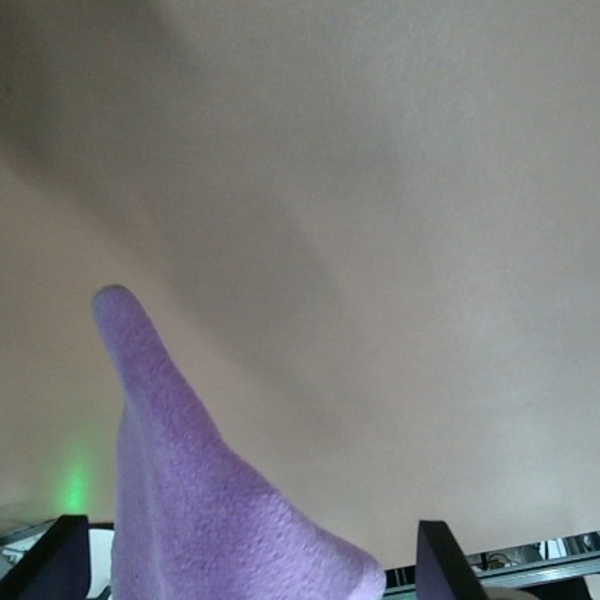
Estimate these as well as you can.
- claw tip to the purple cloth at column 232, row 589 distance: 1.2 centimeters
